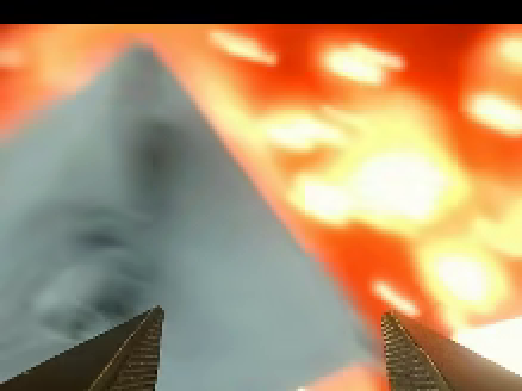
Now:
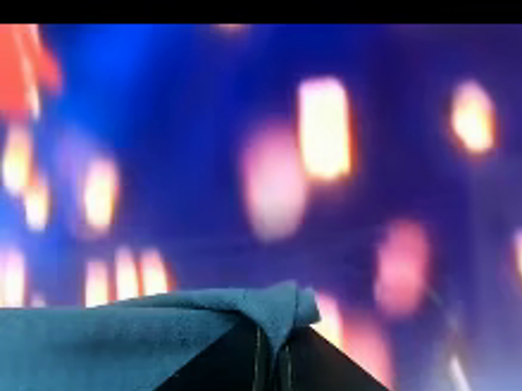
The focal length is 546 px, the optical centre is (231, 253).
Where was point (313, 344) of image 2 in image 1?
on the gripper
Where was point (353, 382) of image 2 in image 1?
on the gripper
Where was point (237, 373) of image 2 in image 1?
on the gripper
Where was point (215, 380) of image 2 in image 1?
on the gripper
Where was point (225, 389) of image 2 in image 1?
on the gripper
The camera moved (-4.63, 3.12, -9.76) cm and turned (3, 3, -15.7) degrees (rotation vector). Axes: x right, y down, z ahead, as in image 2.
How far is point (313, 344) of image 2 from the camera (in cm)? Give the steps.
Match in image 1: it moves with the camera, so can't triangulate
Depth by eye ≈ 14.4 cm
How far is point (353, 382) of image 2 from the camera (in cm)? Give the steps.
Match in image 1: it moves with the camera, so can't triangulate
Depth by eye ≈ 12.0 cm
